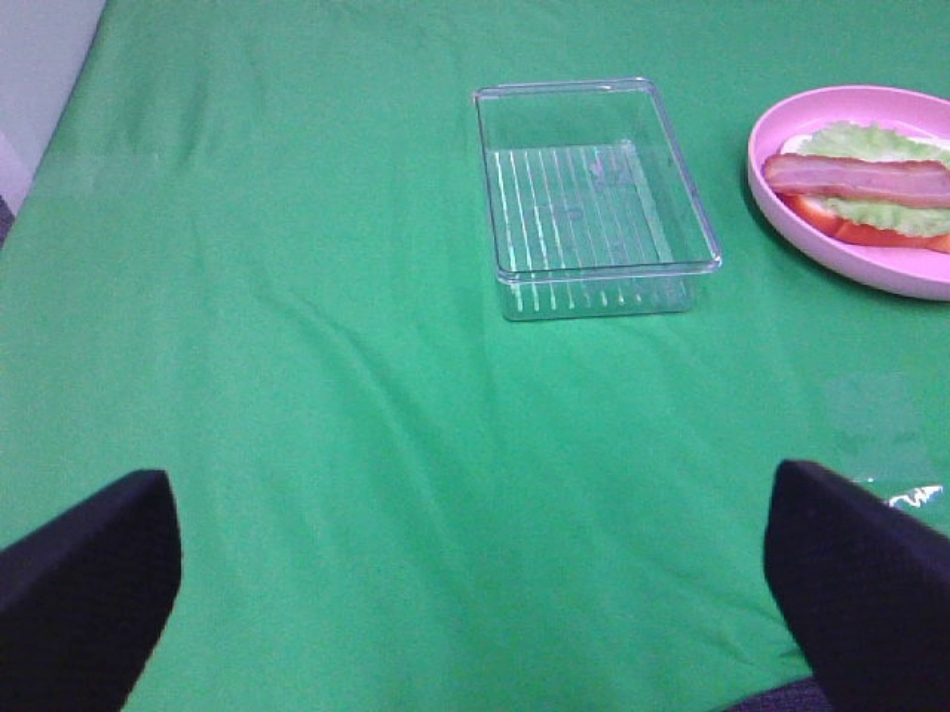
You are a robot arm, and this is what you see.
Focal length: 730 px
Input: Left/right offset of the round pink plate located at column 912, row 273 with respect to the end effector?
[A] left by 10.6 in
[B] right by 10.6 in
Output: [B]
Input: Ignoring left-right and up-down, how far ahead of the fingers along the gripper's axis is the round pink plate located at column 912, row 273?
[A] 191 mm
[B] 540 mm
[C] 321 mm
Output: [C]
